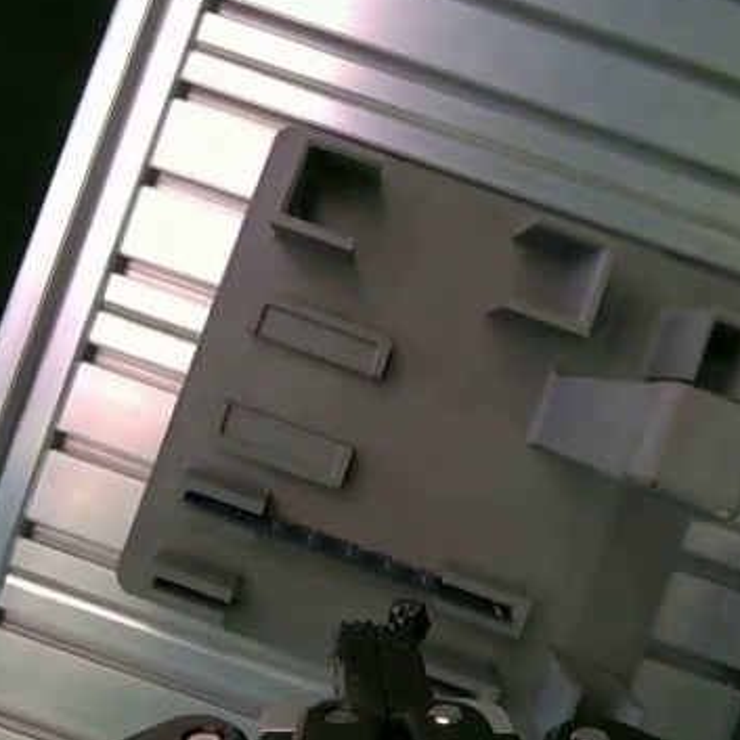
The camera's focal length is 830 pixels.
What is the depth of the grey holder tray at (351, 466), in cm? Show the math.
Real size ≈ 21.7 cm
Opposite edges: (198, 351), (687, 527)
Size in pixels = √((687 - 198)² + (527 - 351)²) = 520 px
Distance = focal length × real size / size in pixels = 830 × 21.7 / 520 = 34.6 cm
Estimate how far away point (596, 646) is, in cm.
34.4
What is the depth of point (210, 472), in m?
0.342
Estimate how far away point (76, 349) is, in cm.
35.5
